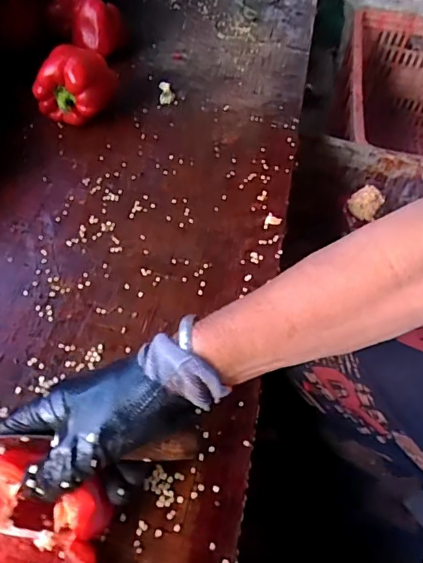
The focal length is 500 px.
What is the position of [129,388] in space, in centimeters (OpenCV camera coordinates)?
(-5.0, 6.5, 30.8)

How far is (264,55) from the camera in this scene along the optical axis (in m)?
0.765

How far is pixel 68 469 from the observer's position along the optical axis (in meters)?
0.298

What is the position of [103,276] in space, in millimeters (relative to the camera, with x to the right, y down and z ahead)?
(-107, -5, 485)

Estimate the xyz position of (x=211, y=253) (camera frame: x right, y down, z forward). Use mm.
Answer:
(0, -30, 515)

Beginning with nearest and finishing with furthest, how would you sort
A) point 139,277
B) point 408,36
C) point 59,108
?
1. point 139,277
2. point 59,108
3. point 408,36

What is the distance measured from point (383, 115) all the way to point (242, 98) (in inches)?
27.07

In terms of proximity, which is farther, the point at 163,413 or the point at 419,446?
the point at 419,446

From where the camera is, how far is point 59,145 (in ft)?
1.971

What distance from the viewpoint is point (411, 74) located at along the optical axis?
1138 mm

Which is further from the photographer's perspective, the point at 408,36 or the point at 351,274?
the point at 408,36

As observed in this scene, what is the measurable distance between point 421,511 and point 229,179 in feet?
1.270

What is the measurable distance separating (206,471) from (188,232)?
0.809 feet

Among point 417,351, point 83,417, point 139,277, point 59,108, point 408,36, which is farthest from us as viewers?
point 408,36

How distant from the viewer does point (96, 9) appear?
66.8cm

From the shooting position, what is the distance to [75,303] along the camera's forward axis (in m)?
0.464

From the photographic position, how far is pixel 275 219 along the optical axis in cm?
54.3

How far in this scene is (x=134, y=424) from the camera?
0.989 ft

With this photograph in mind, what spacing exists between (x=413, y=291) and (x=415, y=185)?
1.765ft

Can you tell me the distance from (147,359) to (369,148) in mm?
579

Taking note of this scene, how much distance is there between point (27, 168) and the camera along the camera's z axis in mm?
561

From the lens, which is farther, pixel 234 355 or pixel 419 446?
pixel 419 446

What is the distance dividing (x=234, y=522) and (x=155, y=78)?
1.905 feet
